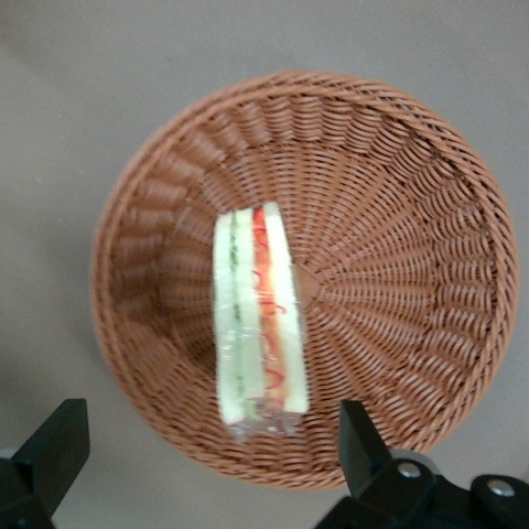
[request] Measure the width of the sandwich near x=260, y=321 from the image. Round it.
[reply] roughly 0.05 m
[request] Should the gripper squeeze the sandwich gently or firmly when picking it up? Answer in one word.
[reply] Gently
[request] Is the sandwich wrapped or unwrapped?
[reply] It is wrapped in clear plastic.
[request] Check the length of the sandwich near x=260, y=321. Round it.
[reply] roughly 0.15 m
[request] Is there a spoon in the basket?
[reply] No, there isn't.
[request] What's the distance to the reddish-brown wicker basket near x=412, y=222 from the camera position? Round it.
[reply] roughly 0.32 m
